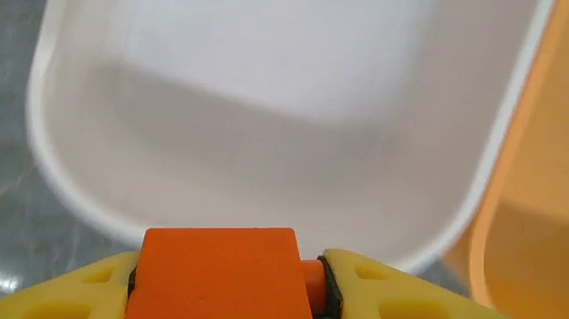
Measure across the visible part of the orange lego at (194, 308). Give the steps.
True size: about 2.7 cm
Edges: (127, 308), (312, 308)
Size in pixels = 312 - 127 = 185 px
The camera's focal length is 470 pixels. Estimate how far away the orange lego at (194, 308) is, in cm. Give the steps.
Distance = focal length * true size / size in pixels = 470 * 2.7 / 185 = 6.9 cm
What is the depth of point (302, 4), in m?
0.216
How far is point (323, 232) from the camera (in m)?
0.197
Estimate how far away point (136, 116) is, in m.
0.214
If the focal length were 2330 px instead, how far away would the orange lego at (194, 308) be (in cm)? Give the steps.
Distance = focal length * true size / size in pixels = 2330 * 2.7 / 185 = 34.0 cm
